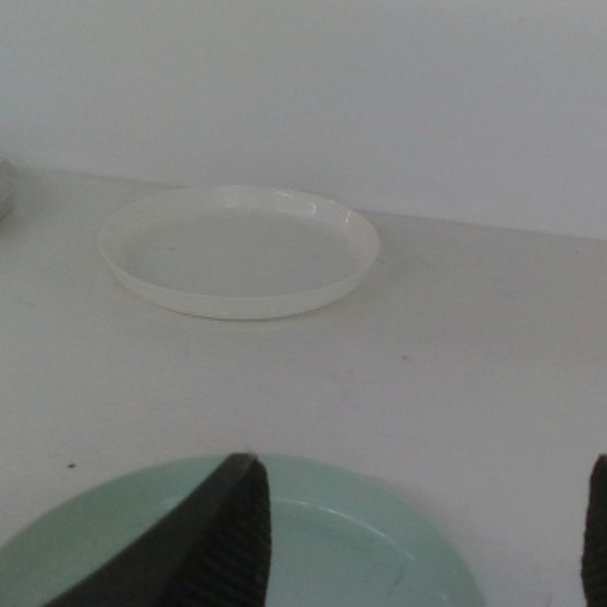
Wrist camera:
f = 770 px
Looking at this frame, should the TCP go left to align with the mint green bowl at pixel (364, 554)? Reply YES or NO.

YES

vertical gripper-frame offset to the mint green bowl in centimeters?

down by 12.6 centimeters

how far is the mint green bowl in front of gripper along the direction its pointing
(in centimeters)

15.0 centimeters

